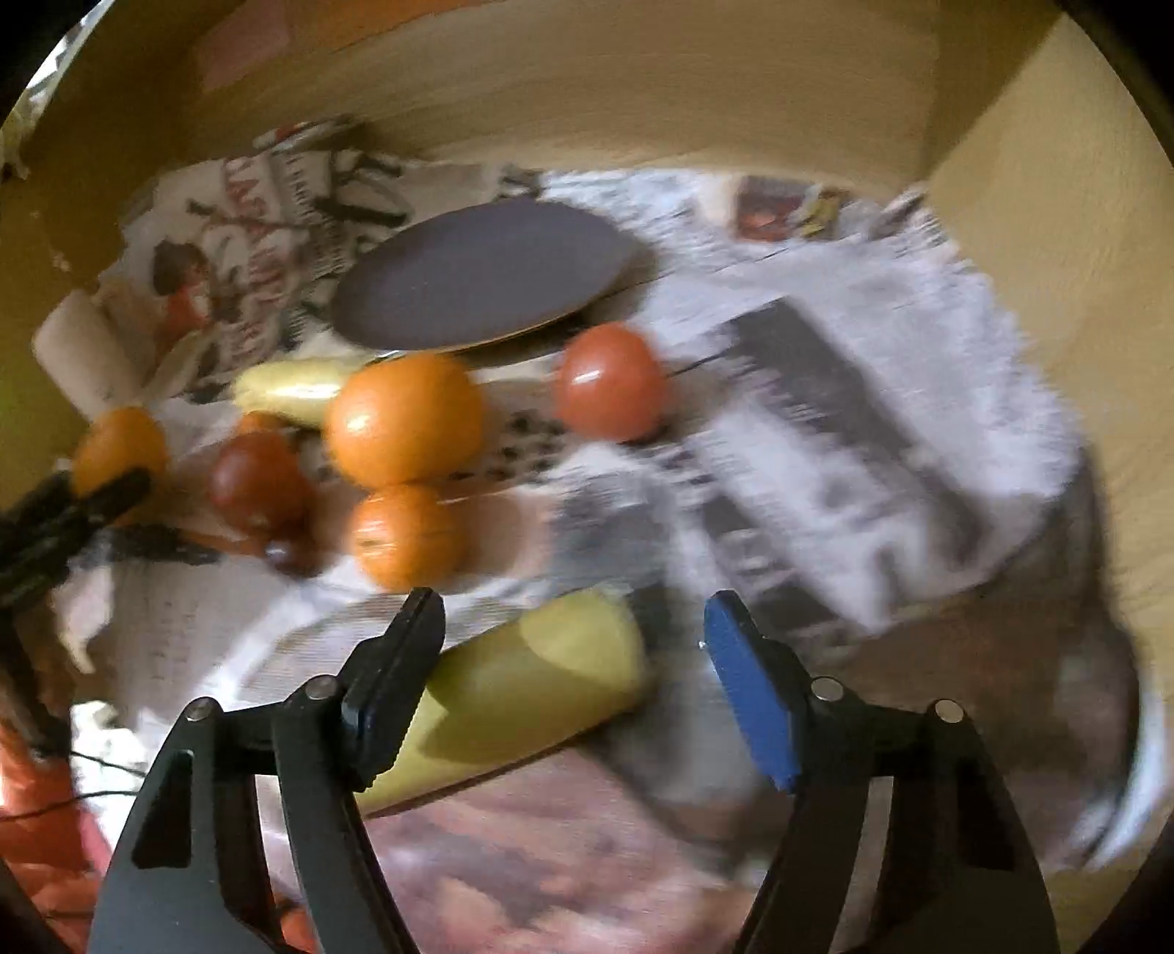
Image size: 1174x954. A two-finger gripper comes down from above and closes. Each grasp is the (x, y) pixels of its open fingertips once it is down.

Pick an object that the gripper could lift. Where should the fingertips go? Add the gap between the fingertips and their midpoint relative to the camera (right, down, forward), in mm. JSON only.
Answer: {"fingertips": [[525, 391], [707, 411]], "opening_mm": 76, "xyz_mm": [16, -35, 181]}

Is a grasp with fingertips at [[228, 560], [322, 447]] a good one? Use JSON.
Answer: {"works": true}

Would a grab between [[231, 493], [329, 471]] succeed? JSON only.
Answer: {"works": true}

